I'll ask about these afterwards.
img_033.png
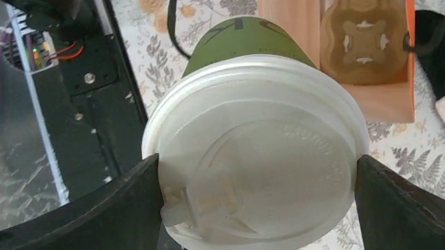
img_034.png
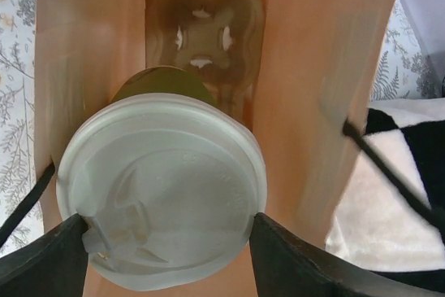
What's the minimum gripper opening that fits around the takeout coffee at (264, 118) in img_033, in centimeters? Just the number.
8.2
